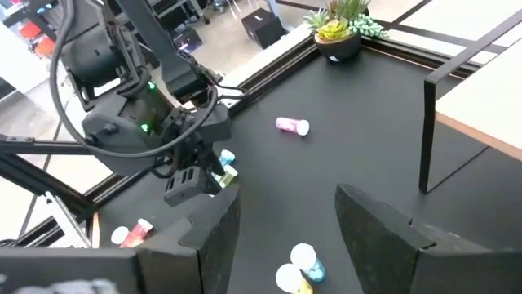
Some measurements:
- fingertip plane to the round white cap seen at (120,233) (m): 0.26
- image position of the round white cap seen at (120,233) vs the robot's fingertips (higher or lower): lower
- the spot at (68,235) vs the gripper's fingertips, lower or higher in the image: lower
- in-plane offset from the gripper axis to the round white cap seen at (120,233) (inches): 10 to the left, 9 down
